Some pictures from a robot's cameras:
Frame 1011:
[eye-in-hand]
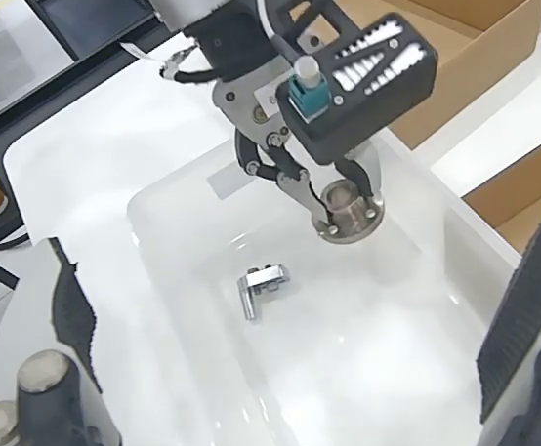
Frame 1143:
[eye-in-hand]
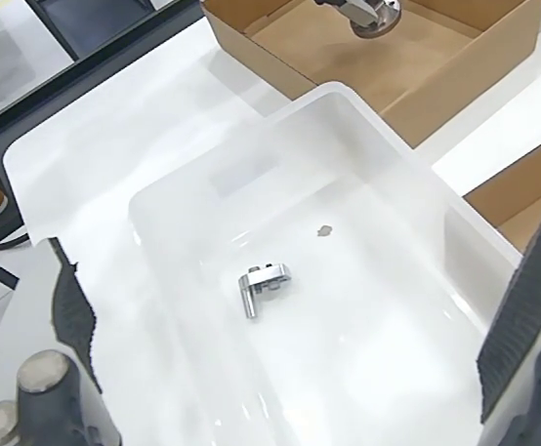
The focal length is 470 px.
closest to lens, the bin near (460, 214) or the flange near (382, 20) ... The bin.
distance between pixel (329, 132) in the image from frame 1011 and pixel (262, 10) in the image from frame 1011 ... 3.0 inches.
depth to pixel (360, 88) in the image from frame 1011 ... 7.3 inches.
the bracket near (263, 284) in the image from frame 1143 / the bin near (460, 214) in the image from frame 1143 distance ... 6.9 inches.
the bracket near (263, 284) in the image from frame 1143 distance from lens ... 15.4 inches.
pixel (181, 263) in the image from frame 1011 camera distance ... 17.0 inches.
